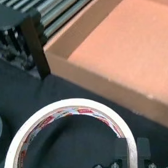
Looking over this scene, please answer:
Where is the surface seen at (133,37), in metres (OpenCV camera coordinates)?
(0.067, -0.063, 0.320)

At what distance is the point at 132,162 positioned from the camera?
6.64 inches

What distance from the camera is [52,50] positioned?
0.911ft

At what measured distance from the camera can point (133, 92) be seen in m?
0.223

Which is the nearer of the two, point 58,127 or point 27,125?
point 27,125

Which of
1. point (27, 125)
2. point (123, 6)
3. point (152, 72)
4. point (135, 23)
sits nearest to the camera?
point (27, 125)

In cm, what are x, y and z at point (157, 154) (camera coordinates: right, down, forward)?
(6.8, 6.5, 21.9)

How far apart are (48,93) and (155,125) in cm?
12.3

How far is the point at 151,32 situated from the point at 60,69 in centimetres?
13.8

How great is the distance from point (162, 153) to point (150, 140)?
0.016 m

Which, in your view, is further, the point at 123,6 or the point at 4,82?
the point at 123,6

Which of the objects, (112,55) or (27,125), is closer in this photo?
(27,125)

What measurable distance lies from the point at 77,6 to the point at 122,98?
0.133 m

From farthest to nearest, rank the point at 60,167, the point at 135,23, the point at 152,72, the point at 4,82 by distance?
the point at 135,23 > the point at 4,82 > the point at 152,72 > the point at 60,167

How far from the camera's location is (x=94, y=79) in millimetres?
250

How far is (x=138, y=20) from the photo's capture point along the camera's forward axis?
0.341 m

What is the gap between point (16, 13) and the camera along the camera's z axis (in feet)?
0.774

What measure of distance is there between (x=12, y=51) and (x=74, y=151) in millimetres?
143

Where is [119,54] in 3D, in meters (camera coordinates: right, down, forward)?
(0.045, -0.037, 0.303)

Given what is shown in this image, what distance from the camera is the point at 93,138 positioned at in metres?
0.239

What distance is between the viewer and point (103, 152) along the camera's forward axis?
0.229 m

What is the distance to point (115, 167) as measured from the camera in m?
0.153
